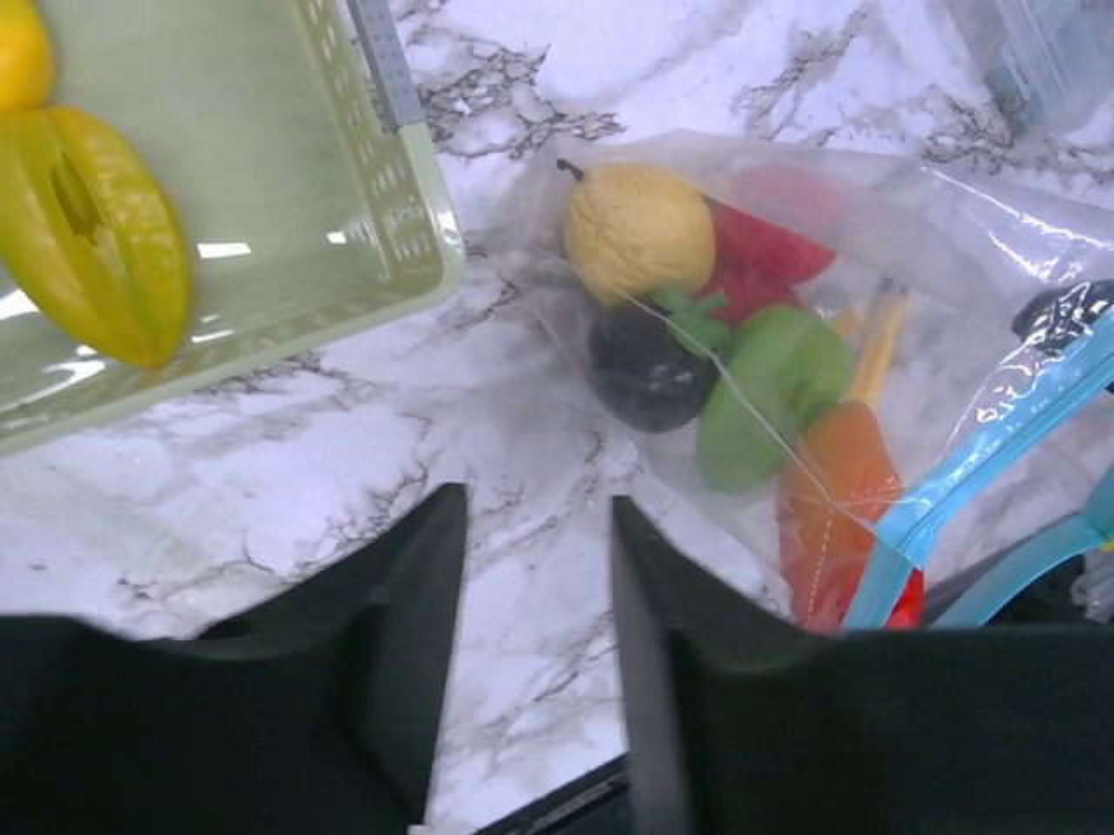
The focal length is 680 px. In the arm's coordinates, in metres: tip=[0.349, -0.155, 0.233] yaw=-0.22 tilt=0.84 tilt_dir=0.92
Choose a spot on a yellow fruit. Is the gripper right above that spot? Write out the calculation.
Yellow fruit: pixel (639, 233)
Spot straight below the gripper: (369, 414)
Gap right in the image ≈ 0.134 m
Gap up in the image ≈ 0.092 m
Image right, in the arm's axes = (cos(yaw), sin(yaw)) = (cos(-0.22), sin(-0.22)) = (0.976, -0.218)
Image up, in the arm's axes = (-sin(yaw), cos(yaw)) = (0.218, 0.976)
Move = gap right · image right + gap up · image up = 0.134 · (0.976, -0.218) + 0.092 · (0.218, 0.976) = (0.151, 0.061) m
Goal = tip + move = (0.349, -0.155) + (0.151, 0.061) = (0.500, -0.094) m
Distance to move = √(0.151² + 0.061²) = 0.163 m
Lined up (within 0.02 m)? 0.163 ≥ 0.02, so no
